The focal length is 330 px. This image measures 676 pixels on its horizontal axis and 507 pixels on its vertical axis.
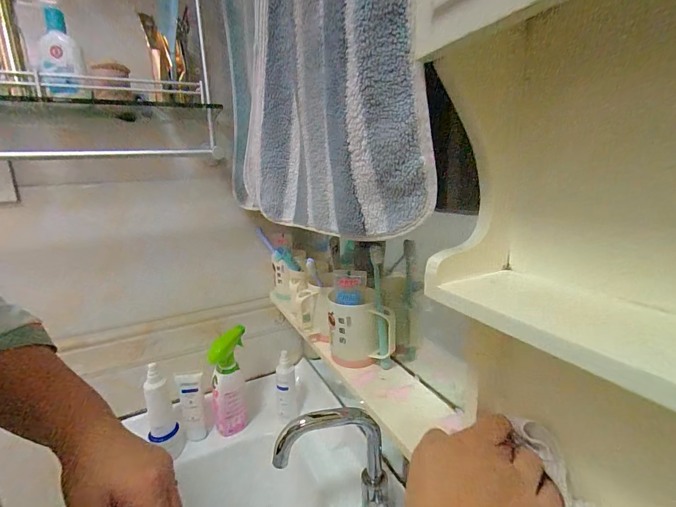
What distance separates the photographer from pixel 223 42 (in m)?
0.631

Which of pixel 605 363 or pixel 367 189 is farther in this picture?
pixel 367 189

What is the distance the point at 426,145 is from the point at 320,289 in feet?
1.084

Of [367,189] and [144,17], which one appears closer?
[367,189]

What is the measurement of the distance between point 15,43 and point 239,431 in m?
0.794

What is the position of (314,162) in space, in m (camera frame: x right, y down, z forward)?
(-0.028, -0.106, 0.377)

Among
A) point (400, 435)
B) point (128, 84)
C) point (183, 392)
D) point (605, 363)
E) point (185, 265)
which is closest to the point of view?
point (605, 363)

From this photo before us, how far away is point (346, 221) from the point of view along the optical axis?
0.331 m

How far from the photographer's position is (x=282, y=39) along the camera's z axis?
42.1cm

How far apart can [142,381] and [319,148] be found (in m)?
0.622

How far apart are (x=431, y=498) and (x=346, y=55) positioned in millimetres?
358

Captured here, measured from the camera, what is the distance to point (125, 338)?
69.2 centimetres

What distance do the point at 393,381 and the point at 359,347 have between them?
64 millimetres

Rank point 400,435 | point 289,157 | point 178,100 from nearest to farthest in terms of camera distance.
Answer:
point 400,435 → point 289,157 → point 178,100

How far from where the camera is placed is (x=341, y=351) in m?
0.495

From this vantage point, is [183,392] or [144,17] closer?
[144,17]

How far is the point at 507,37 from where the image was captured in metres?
0.196

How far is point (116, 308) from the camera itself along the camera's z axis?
2.275 feet

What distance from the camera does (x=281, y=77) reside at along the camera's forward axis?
0.443 metres

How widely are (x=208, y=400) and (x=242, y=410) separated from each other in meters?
0.112

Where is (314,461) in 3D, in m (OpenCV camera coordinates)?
(-0.050, 0.422, 0.686)

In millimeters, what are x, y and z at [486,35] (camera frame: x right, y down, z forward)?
(89, -133, 199)

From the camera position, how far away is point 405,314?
1.639 feet
